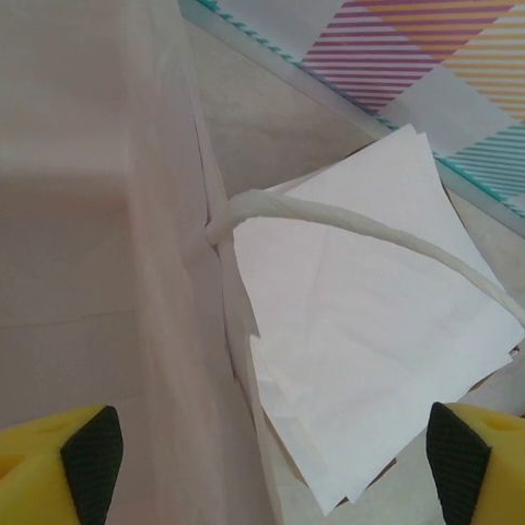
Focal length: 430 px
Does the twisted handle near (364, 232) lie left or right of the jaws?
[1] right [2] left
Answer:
[1]
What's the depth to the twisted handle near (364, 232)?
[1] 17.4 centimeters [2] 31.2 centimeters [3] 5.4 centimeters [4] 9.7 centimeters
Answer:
[2]
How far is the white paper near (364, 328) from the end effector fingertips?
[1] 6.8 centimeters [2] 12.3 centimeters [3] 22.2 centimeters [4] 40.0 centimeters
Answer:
[3]
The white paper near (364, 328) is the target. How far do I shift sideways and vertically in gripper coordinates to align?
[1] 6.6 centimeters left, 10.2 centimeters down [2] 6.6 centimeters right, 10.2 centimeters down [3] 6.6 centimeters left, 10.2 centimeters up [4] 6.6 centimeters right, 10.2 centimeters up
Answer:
[2]
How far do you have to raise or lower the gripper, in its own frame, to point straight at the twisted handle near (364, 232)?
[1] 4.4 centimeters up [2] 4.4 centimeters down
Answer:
[2]
